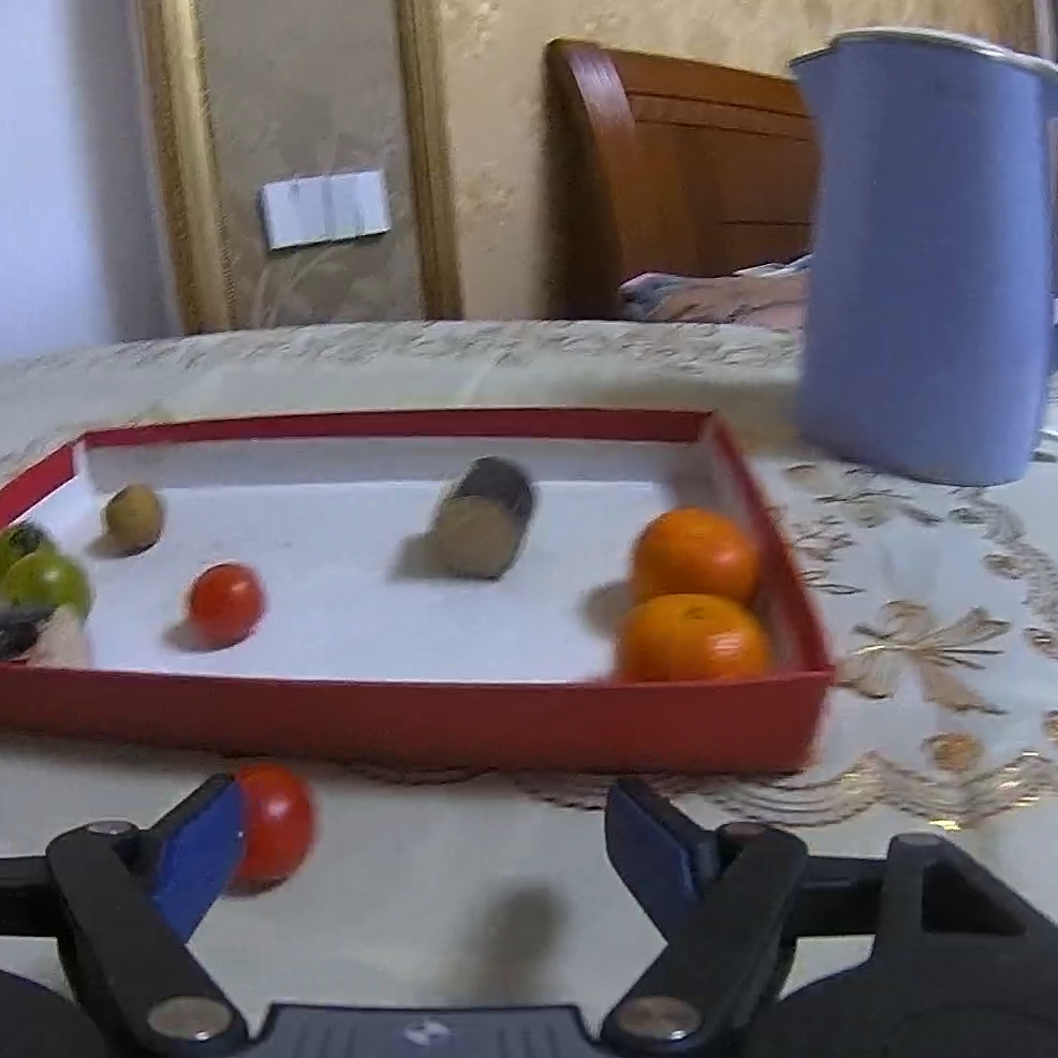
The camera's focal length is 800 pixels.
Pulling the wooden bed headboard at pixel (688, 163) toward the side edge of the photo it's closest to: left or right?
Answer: Right
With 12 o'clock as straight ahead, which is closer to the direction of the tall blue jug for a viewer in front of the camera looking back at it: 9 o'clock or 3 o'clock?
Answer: 9 o'clock
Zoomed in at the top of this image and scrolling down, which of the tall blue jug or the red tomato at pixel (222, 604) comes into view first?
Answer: The tall blue jug
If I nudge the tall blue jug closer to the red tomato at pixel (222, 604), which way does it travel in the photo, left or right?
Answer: Left
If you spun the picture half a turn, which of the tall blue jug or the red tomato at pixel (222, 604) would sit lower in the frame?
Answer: The tall blue jug
